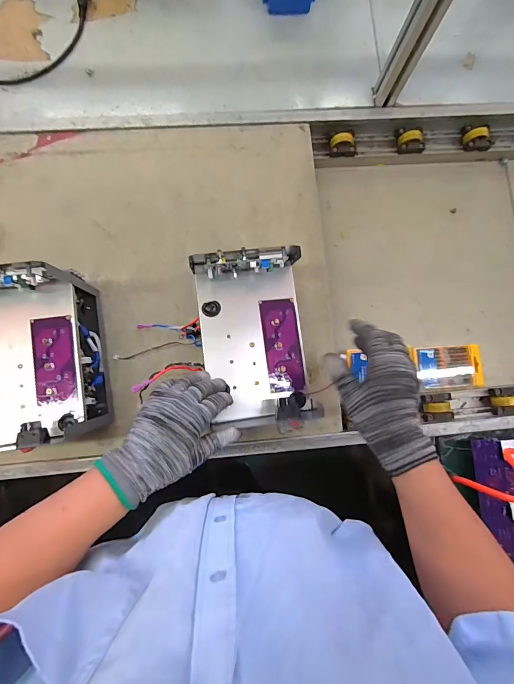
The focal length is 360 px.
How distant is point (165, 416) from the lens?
0.41 metres

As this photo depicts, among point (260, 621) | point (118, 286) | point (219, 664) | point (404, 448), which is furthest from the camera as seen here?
point (118, 286)

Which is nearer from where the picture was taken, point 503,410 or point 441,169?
point 503,410

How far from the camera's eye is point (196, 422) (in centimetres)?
40.9

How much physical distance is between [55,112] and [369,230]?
66.9cm

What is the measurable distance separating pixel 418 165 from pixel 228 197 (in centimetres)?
43.0

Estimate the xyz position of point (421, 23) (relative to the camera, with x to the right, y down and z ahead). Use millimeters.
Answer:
(257, -500, 563)

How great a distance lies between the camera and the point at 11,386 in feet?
1.62

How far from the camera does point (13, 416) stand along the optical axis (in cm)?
49.0

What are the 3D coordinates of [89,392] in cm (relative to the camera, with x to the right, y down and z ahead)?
(-26.7, 8.1, 57.5)

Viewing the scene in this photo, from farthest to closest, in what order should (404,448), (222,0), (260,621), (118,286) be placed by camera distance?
(222,0) > (118,286) > (404,448) > (260,621)

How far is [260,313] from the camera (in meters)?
0.53

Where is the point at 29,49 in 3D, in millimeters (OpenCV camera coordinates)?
(-447, -575, 707)

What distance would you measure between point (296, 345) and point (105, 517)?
0.32 metres

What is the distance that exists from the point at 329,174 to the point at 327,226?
4.15 inches

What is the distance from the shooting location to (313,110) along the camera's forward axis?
0.71m

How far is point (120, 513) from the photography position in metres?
0.37

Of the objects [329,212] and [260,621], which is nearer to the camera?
[260,621]

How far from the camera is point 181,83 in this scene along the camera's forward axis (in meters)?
0.71

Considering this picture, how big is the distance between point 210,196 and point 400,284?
439 mm

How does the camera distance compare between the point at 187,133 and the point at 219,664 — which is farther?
the point at 187,133

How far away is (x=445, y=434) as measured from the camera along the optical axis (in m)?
0.65

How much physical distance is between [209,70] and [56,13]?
0.33 meters
